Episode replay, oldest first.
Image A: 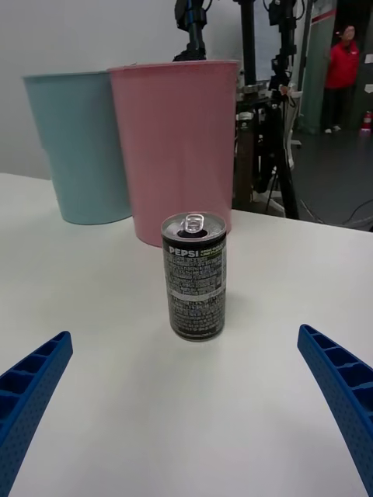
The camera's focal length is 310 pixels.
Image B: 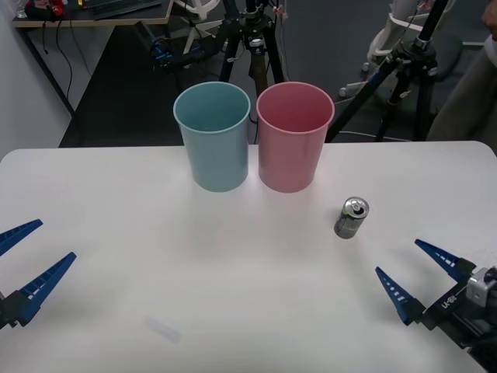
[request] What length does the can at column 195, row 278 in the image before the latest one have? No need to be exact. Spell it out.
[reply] Eleven centimetres
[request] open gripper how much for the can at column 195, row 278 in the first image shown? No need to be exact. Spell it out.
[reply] Five centimetres
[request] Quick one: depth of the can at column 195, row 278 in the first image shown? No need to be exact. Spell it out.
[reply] Twenty-four centimetres
